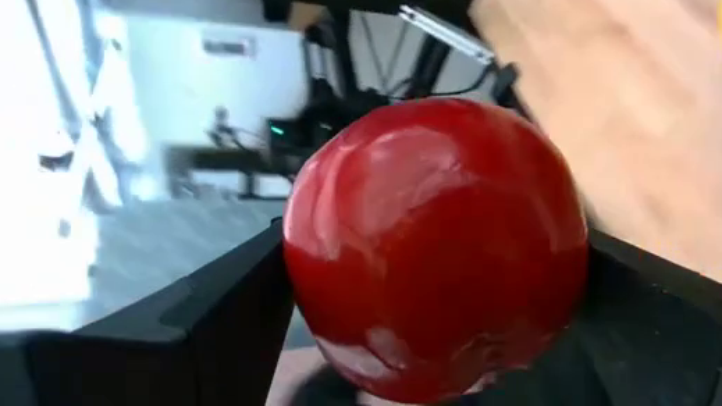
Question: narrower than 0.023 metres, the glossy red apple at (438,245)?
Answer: No.

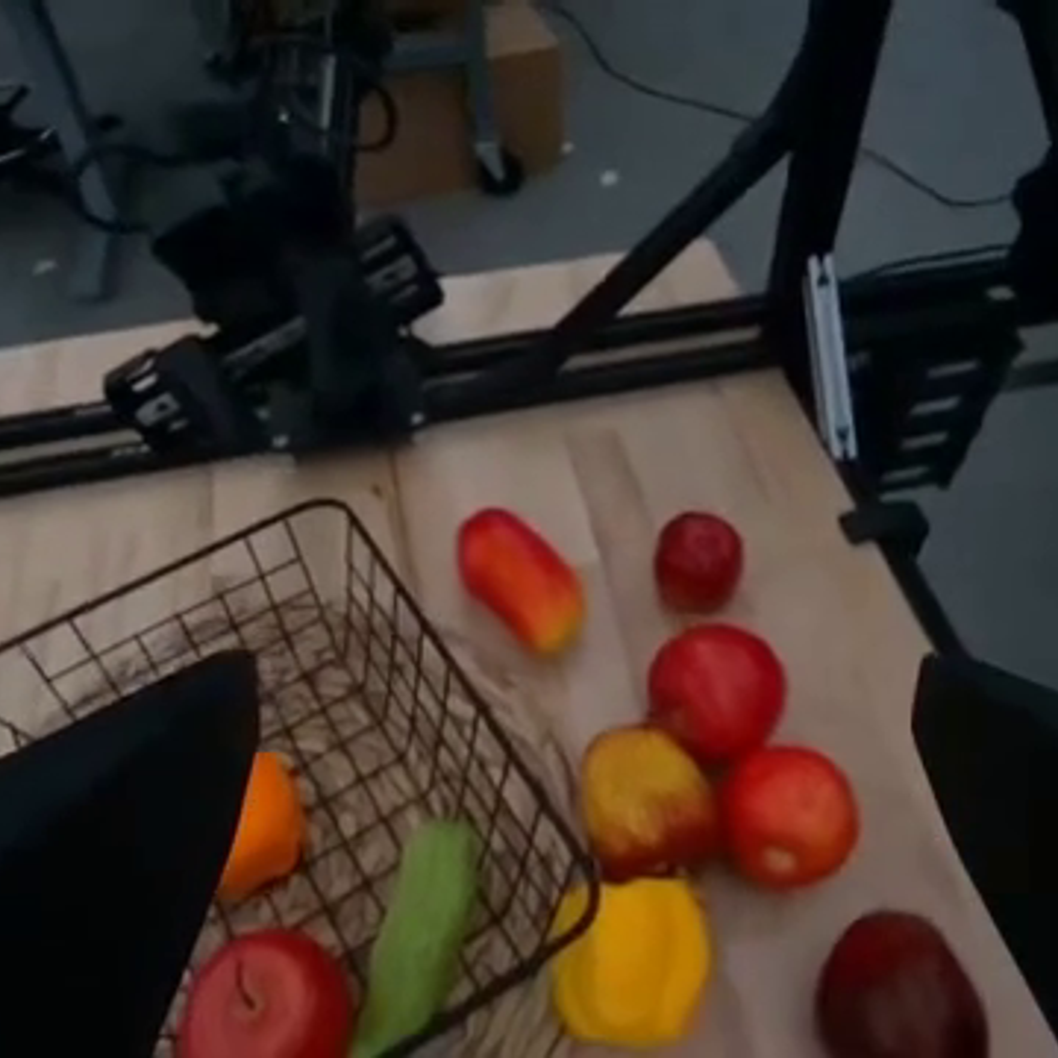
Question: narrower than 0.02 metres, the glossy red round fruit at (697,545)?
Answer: No.

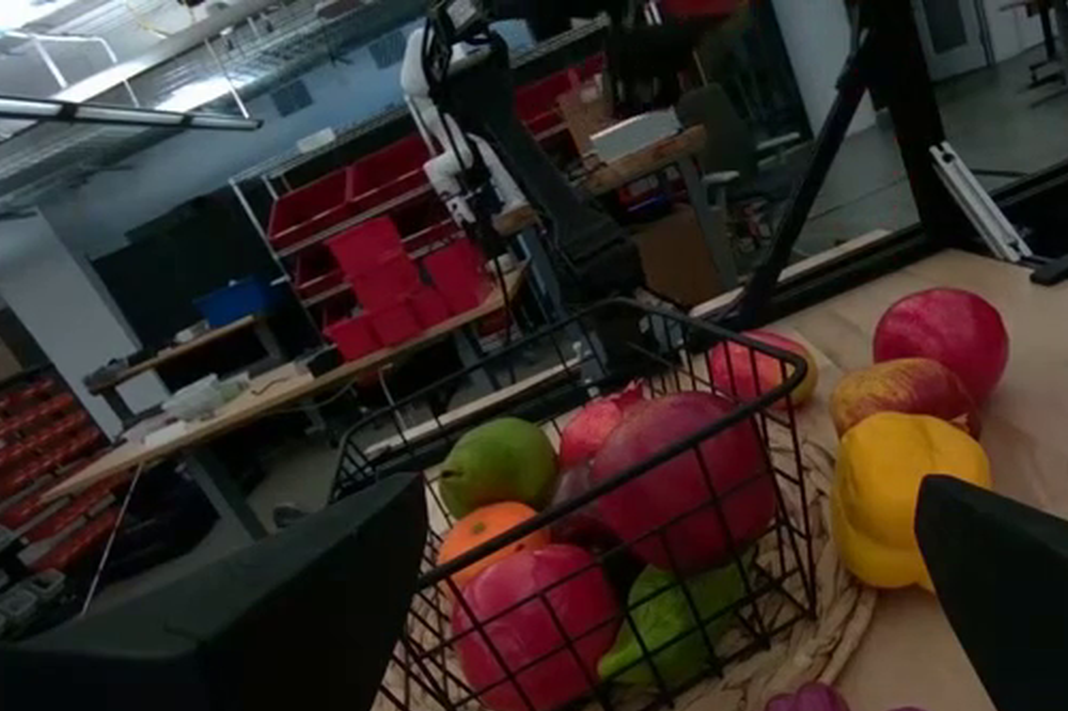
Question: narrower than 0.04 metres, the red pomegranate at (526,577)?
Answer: No.

